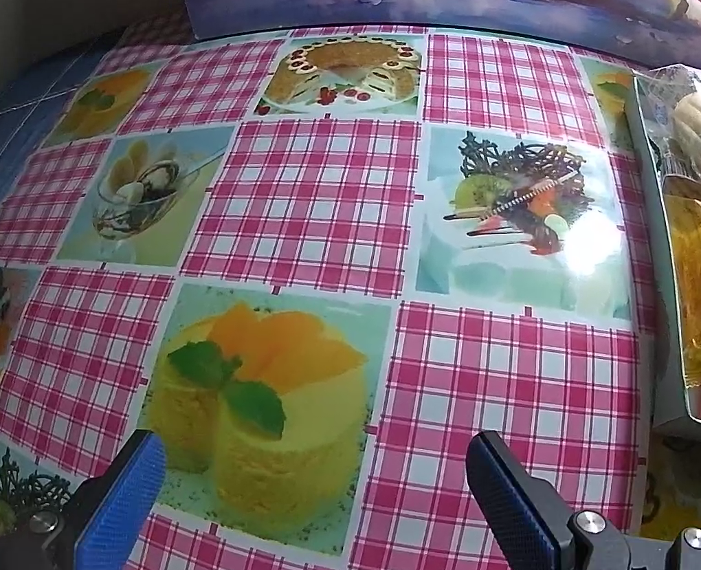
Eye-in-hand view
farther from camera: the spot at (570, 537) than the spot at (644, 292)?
no
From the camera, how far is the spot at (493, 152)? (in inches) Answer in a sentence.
Its depth is about 9.3 inches.
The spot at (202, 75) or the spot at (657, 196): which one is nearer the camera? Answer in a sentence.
The spot at (657, 196) is the nearer one.
